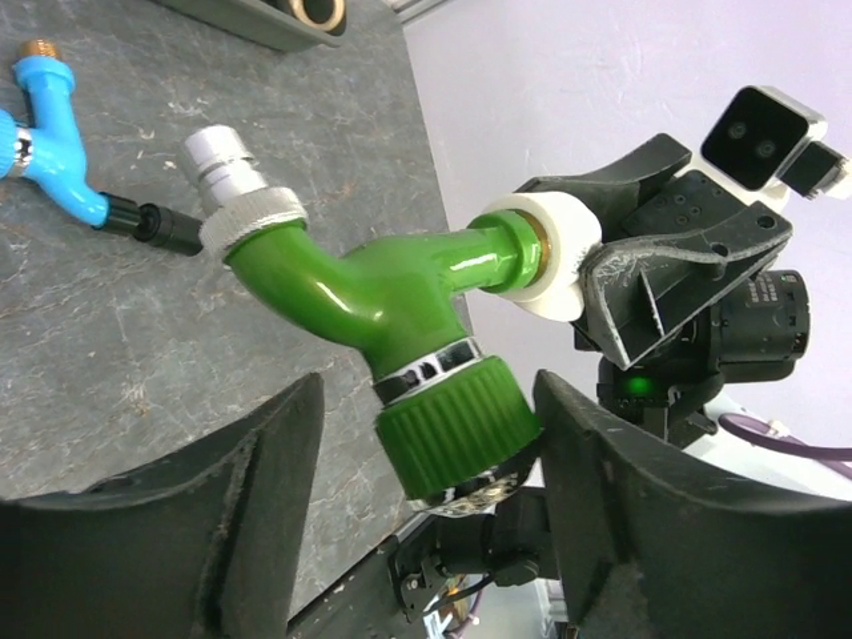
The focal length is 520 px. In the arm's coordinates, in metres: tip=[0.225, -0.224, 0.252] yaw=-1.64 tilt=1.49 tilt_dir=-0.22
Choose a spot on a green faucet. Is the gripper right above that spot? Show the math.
Green faucet: at (457, 425)
Spot straight below the gripper: (2, 481)
Error right in the image ≈ -0.024 m (measured in the arm's xy plane; from this camera angle, the point appears right of the landing spot)
Error up in the image ≈ -0.022 m (measured in the arm's xy plane; from this camera angle, the point appears above the landing spot)
Image right, in the arm's axes = (cos(yaw), sin(yaw)) = (cos(-1.64), sin(-1.64)) = (-0.069, -0.998)
Image up, in the arm's axes = (-sin(yaw), cos(yaw)) = (0.998, -0.069)
Move = error right × image right + error up × image up = -0.024 × (-0.069, -0.998) + (-0.022) × (0.998, -0.069) = (-0.020, 0.025) m
New position = tip + move = (0.225, -0.224) + (-0.020, 0.025) = (0.205, -0.199) m
Distance to move = √((-0.020)² + 0.025²) = 0.032 m
Lined up (within 0.02 m)? 0.032 ≥ 0.02, so no
